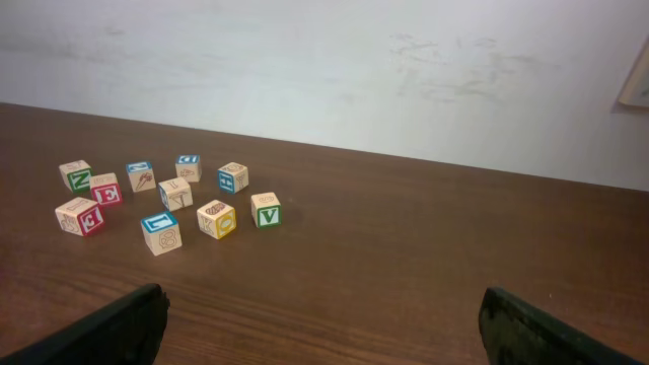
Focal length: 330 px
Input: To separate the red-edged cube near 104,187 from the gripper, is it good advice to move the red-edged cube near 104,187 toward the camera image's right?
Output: no
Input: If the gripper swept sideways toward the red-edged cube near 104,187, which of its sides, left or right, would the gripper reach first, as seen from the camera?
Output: right
